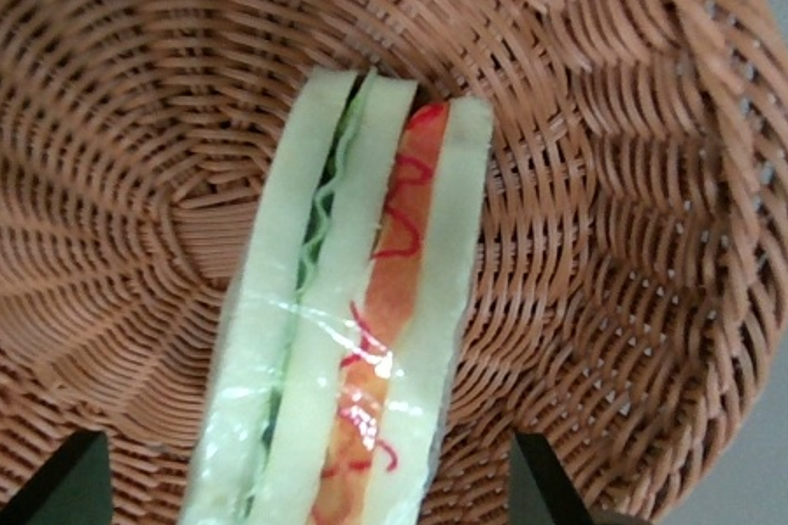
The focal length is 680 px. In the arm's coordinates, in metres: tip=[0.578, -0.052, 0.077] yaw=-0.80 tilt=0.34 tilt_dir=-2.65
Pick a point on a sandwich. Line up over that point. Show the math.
Sandwich: pixel (345, 373)
Where the gripper would land: (315, 441)
Gap right in the picture ~ 0.009 m
Gap up in the picture ~ 0.025 m
Picture right, in the arm's axes = (cos(yaw), sin(yaw)) = (cos(-0.80), sin(-0.80)) = (0.697, -0.717)
Picture up, in the arm's axes = (-sin(yaw), cos(yaw)) = (0.717, 0.697)
Move = gap right * picture right + gap up * picture up = 0.009 * (0.697, -0.717) + 0.025 * (0.717, 0.697) = (0.024, 0.011) m
Goal = tip + move = (0.578, -0.052) + (0.024, 0.011) = (0.602, -0.041) m
Length of the move = sqrt(0.024**2 + 0.011**2) = 0.026 m
Lined up before the move (within 0.02 m)? 0.026 >= 0.02, so no
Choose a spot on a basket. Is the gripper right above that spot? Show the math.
Basket: pixel (46, 128)
Where the gripper would land: (315, 441)
Gap right in the picture ~ -0.088 m
Gap up in the picture ~ 0.055 m
Picture right, in the arm's axes = (cos(yaw), sin(yaw)) = (cos(-0.80), sin(-0.80)) = (0.697, -0.717)
Picture up, in the arm's axes = (-sin(yaw), cos(yaw)) = (0.717, 0.697)
Move = gap right * picture right + gap up * picture up = -0.088 * (0.697, -0.717) + 0.055 * (0.717, 0.697) = (-0.022, 0.101) m
Goal = tip + move = (0.578, -0.052) + (-0.022, 0.101) = (0.556, 0.049) m
Length of the move = sqrt((-0.022)**2 + 0.101**2) = 0.103 m
Lined up (within 0.02 m)? 0.103 >= 0.02, so no
